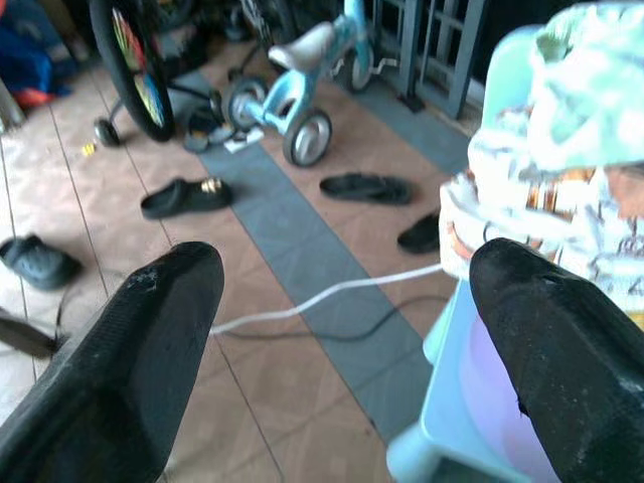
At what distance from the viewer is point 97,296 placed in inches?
40.99

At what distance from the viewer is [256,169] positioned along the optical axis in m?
1.227

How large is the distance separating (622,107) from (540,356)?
264 mm

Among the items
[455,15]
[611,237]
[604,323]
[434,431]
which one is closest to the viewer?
[604,323]

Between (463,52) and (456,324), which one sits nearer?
(456,324)

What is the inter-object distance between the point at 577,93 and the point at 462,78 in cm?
97.5

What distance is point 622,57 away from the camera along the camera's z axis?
0.282m

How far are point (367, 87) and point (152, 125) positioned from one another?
2.326 feet

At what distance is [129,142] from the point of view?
1350 mm

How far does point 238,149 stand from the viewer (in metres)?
1.279

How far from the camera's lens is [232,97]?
1239 mm

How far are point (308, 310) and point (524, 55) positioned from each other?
713 mm

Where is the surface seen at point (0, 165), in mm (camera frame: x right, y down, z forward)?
(-1057, -252, 1328)

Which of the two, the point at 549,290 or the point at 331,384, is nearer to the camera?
the point at 549,290

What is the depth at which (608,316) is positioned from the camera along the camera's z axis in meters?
0.064

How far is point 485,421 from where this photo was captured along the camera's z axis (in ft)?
1.532

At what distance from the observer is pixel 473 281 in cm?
10.6

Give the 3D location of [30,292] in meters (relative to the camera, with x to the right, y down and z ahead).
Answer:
(-0.765, 0.128, 1.060)

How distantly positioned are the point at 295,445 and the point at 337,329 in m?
0.253

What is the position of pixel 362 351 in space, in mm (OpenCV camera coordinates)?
(83, 239, 901)

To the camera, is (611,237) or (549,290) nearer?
(549,290)

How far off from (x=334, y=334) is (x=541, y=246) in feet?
2.294

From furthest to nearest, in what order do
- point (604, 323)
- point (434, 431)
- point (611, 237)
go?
point (434, 431)
point (611, 237)
point (604, 323)
